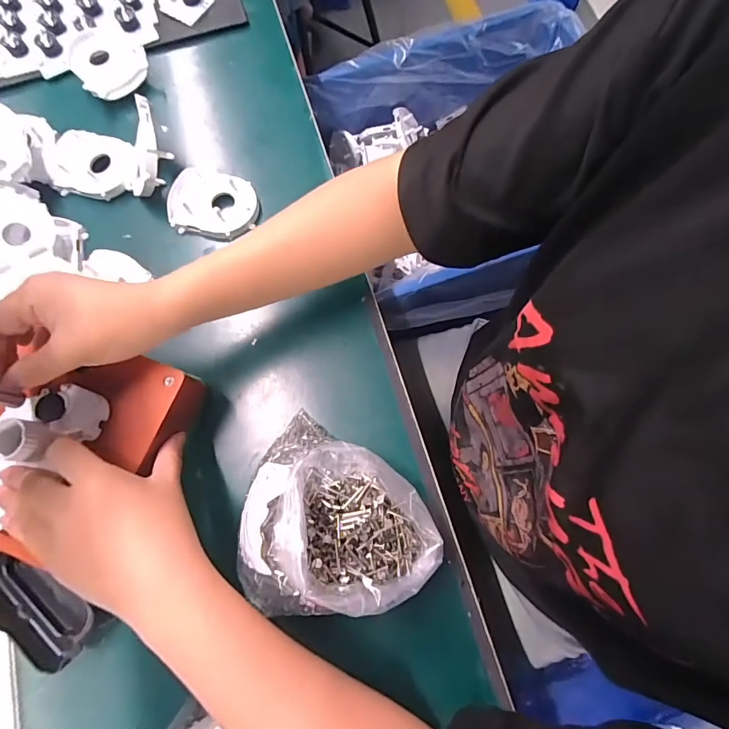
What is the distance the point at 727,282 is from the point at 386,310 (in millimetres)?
418

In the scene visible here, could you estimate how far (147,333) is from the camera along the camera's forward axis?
0.282 m

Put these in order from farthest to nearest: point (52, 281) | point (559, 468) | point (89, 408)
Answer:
point (89, 408) → point (52, 281) → point (559, 468)

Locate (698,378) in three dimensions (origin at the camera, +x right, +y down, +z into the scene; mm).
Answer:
(147, 6, 188)

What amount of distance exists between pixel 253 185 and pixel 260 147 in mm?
46

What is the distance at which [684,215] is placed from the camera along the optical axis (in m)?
0.187

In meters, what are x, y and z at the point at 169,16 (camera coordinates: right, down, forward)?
(-0.222, -0.397, 0.487)

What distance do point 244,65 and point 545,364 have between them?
1.553 ft

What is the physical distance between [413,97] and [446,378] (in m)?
0.524

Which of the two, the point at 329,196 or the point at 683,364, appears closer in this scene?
the point at 683,364

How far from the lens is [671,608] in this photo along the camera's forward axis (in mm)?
183

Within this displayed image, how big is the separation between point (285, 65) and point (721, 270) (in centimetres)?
46.8

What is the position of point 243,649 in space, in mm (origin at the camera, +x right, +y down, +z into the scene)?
(-66, 155, 233)

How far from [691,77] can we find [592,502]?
0.634 ft

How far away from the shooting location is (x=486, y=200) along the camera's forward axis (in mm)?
277

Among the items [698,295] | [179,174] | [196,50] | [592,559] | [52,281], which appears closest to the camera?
[698,295]

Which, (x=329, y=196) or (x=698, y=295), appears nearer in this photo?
(x=698, y=295)

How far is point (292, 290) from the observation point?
33.4cm

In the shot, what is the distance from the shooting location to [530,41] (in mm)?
667

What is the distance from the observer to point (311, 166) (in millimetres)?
440

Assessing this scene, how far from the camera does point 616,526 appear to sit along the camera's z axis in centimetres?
20.5

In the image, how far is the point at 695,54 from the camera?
17.3 cm

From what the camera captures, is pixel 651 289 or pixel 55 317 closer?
pixel 651 289
